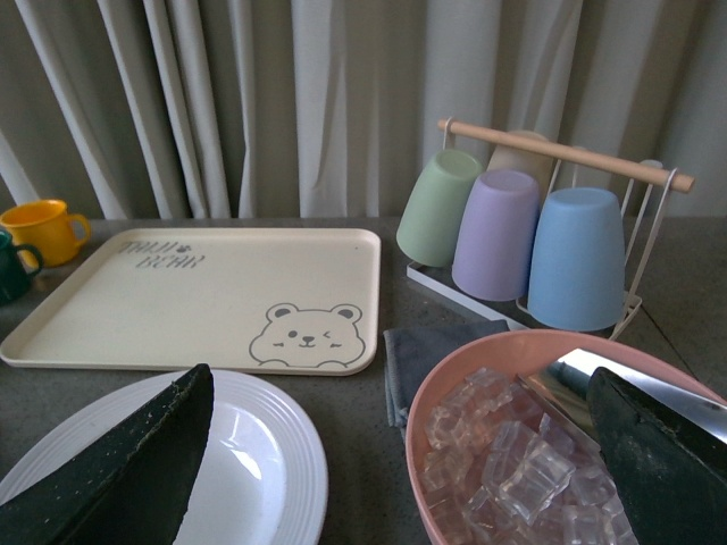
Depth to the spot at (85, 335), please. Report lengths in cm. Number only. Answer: 47.5
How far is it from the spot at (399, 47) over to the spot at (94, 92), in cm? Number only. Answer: 42.0
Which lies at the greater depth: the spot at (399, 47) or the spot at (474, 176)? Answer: spot at (399, 47)
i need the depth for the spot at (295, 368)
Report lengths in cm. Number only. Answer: 41.9
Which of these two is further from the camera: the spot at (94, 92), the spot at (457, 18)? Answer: spot at (94, 92)
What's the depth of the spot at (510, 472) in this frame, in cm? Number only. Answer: 26.2
